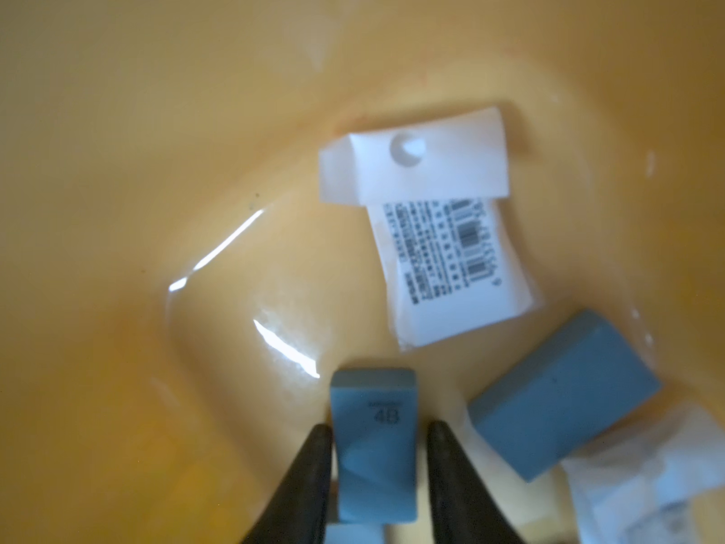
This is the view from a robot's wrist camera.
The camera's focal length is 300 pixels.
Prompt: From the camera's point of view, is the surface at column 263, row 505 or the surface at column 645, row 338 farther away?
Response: Of the surface at column 645, row 338 and the surface at column 263, row 505, the one farther from the camera is the surface at column 263, row 505.

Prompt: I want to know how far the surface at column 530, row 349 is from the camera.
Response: The surface at column 530, row 349 sits 3.4 inches from the camera.

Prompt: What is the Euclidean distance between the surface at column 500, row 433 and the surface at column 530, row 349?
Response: In the real scene, the surface at column 500, row 433 and the surface at column 530, row 349 are separated by 0.9 inches, point to point.

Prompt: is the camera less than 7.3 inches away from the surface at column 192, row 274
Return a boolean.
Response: True

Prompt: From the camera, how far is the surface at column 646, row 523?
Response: From where the picture was taken, the surface at column 646, row 523 is about 3.2 inches away.

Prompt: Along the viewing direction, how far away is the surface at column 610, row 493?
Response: Judging by eye, the surface at column 610, row 493 is 3.1 inches from the camera.

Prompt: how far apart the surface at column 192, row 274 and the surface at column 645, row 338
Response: distance from the surface at column 192, row 274 to the surface at column 645, row 338 is roughly 5.1 inches

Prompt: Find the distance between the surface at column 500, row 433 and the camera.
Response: The surface at column 500, row 433 lies at roughly 3.3 inches from the camera.

